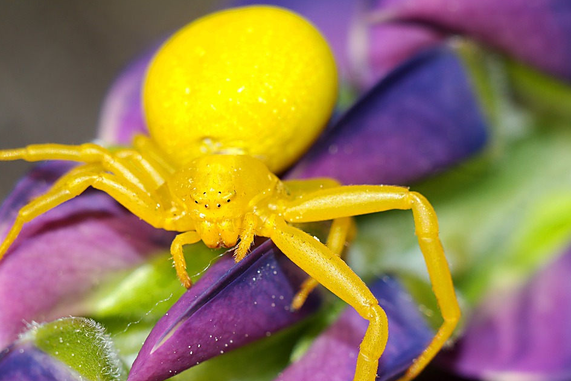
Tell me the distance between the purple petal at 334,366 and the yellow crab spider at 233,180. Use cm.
0.7

